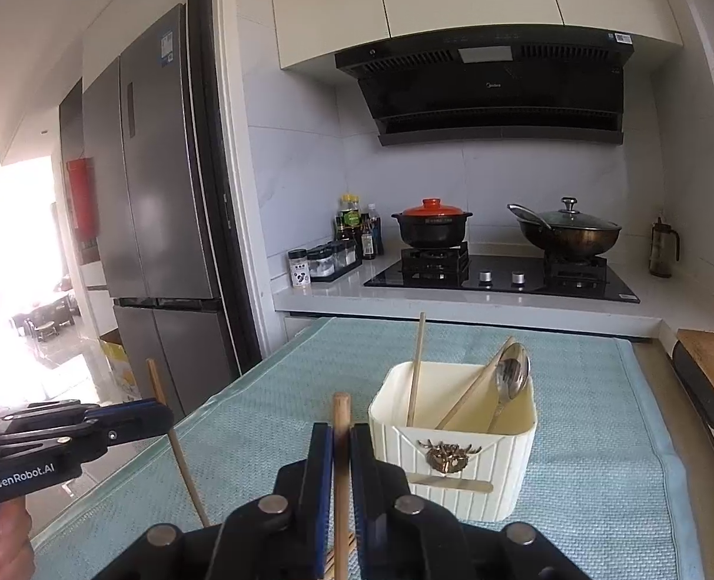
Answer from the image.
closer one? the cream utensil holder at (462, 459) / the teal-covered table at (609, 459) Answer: Should be the cream utensil holder.
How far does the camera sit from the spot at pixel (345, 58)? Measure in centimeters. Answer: 94.3 centimeters.
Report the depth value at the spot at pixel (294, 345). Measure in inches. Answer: Depth: 32.1 inches.
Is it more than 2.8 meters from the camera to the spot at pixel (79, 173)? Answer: Nope
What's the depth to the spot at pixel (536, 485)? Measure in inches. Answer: Approximately 13.6 inches.
